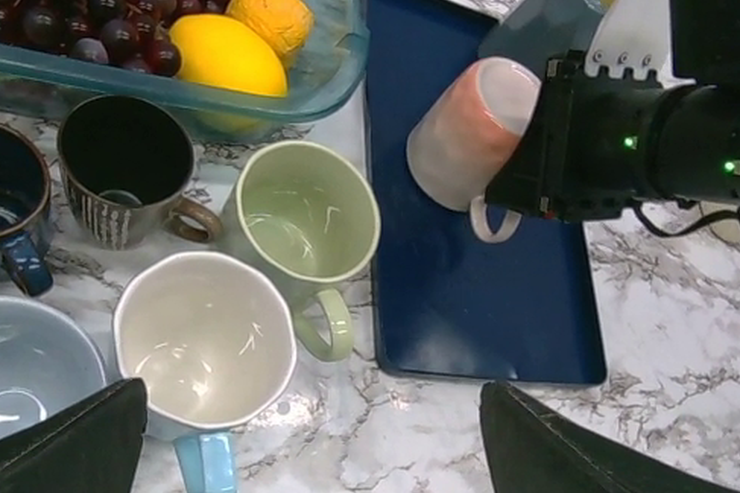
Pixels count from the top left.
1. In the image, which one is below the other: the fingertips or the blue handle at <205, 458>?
The blue handle at <205, 458>
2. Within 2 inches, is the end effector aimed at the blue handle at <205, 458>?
No
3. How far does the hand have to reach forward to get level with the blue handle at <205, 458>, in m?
0.041 meters
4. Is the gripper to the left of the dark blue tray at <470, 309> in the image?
Yes
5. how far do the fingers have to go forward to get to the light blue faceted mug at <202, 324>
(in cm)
12.4 centimeters
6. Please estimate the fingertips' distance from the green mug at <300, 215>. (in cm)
27.1 centimeters
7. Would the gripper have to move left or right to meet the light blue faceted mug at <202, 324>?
Left
